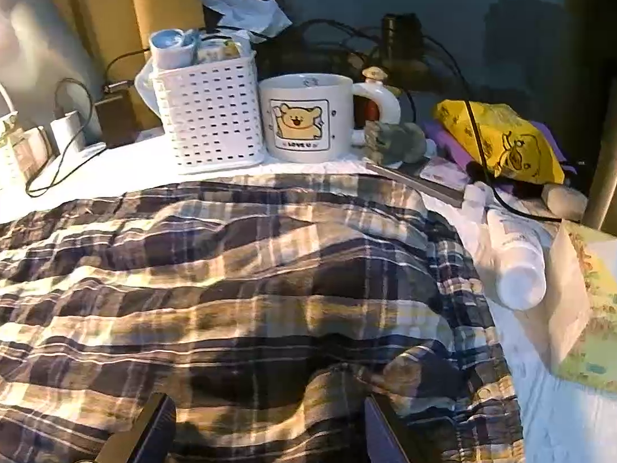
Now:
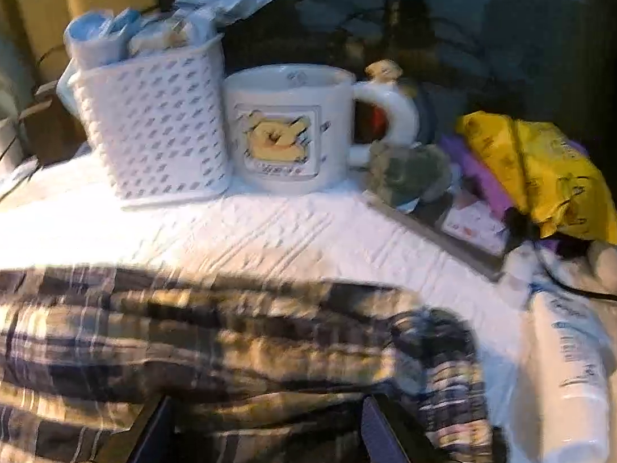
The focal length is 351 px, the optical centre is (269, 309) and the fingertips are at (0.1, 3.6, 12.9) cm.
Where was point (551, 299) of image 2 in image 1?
[501, 212]
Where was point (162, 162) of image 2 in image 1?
[216, 139]
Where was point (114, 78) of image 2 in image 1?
[185, 76]
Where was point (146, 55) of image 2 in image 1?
[209, 62]
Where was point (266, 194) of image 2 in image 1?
[292, 162]
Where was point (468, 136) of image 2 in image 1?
[442, 119]
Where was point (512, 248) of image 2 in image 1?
[470, 184]
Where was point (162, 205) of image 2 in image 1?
[215, 171]
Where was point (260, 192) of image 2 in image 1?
[287, 161]
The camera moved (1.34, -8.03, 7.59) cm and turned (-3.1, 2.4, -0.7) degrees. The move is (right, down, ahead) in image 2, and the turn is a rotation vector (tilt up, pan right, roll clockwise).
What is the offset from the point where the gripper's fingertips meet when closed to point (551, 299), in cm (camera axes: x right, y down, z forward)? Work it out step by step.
In image 1: (501, 212)
Lens distortion: too large to triangulate
Depth ≈ 14.9 cm
Right of the camera ≈ 15.8 cm
Down from the camera ≈ -0.6 cm
From the fingertips = (right, down, depth) - fingertips = (15.8, -0.6, 14.9) - (0.1, 3.6, 12.9) = (15.7, -4.2, 2.0) cm
Between the fingers? no
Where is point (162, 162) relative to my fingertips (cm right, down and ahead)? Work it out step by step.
In image 1: (216, 139)
Lens distortion: too large to triangulate
Depth ≈ 22.3 cm
Right of the camera ≈ -7.5 cm
Down from the camera ≈ -10.4 cm
From the fingertips = (right, down, depth) - fingertips = (-7.5, -10.4, 22.3) - (0.1, 3.6, 12.9) = (-7.6, -14.0, 9.4) cm
Between the fingers? no
